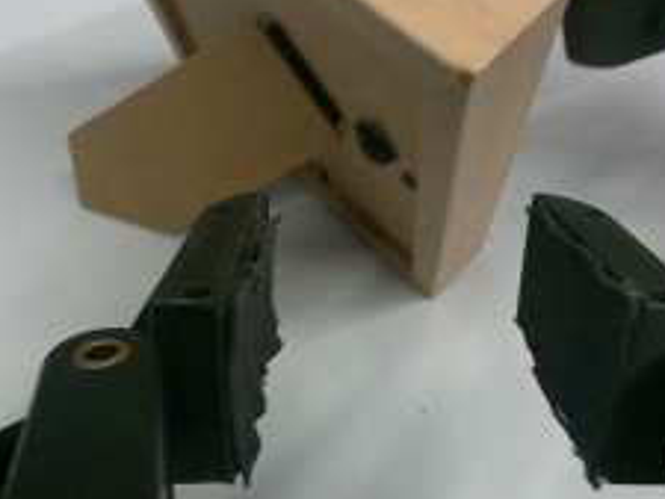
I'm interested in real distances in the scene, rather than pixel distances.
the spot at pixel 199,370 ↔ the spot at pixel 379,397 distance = 113 mm.
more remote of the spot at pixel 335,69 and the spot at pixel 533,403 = The spot at pixel 533,403.
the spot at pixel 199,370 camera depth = 75 mm.
